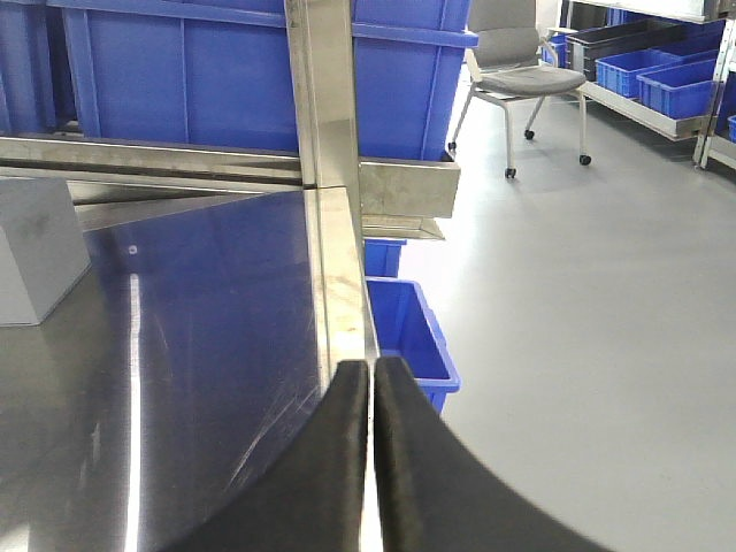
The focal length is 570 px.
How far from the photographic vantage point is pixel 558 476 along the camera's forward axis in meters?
1.23

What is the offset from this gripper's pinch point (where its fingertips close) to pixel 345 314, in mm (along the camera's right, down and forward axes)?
(-16, 11, 290)

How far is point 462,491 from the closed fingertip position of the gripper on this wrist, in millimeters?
52

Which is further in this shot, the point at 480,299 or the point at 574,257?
the point at 574,257

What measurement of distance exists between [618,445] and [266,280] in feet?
3.74

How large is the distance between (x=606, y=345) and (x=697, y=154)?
1778mm

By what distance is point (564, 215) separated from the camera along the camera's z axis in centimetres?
244.2

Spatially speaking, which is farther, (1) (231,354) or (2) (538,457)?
(2) (538,457)

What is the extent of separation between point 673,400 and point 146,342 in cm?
141.0

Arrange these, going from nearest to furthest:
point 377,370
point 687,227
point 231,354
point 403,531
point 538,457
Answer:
point 403,531 < point 377,370 < point 231,354 < point 538,457 < point 687,227

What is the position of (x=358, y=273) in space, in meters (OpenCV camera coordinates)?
(-0.007, 0.013, 0.464)

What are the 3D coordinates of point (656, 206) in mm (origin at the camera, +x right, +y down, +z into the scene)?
(1247, -221, 2480)

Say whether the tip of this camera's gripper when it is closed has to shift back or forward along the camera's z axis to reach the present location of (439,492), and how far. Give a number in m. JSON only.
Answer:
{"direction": "back", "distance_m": 0.051}

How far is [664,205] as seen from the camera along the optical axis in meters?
2.49

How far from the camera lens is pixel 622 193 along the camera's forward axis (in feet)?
8.60

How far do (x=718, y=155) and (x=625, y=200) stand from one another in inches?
24.00

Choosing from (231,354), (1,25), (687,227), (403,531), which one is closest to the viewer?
(403,531)

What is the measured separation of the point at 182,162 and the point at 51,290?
10.54 inches

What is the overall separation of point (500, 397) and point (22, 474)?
4.272 feet

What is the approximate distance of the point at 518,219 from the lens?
7.948 ft

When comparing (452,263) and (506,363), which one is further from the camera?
(452,263)

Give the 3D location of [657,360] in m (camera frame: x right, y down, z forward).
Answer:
(0.791, 0.282, 1.567)

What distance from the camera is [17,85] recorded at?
2.149ft

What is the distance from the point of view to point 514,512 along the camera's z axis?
0.07m

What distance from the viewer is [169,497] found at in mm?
275

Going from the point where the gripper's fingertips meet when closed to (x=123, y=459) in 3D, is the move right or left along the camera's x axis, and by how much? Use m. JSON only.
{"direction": "left", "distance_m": 0.126}

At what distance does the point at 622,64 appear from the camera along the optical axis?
3544 mm
